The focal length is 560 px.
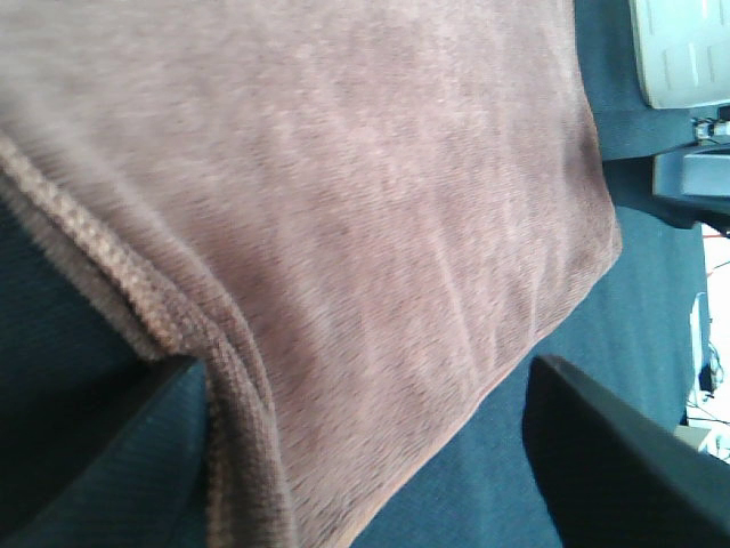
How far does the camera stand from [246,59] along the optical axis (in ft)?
0.43

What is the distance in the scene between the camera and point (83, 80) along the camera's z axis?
0.10m

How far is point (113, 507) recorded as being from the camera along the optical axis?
80 mm

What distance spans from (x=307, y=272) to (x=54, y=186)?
0.06 metres

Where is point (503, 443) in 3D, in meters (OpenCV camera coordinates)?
(0.056, 0.077, 0.225)

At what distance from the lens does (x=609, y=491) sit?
8.6 cm

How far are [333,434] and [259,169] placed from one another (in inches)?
2.81

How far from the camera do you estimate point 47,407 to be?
0.10 meters

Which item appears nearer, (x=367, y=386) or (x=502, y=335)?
(x=367, y=386)

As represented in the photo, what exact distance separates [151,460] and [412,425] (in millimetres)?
98

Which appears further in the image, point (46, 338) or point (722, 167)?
point (722, 167)

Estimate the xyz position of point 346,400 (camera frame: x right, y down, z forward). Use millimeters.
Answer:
(-5, 41, 153)

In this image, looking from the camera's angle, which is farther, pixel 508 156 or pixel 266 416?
pixel 508 156

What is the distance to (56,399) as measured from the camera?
97 mm

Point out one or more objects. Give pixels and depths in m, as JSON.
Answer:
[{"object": "towel", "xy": [343, 207], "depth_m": 0.154}]

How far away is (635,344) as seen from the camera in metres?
0.38

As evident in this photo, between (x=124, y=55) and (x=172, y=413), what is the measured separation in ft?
0.22

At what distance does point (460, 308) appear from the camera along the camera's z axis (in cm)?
20.1
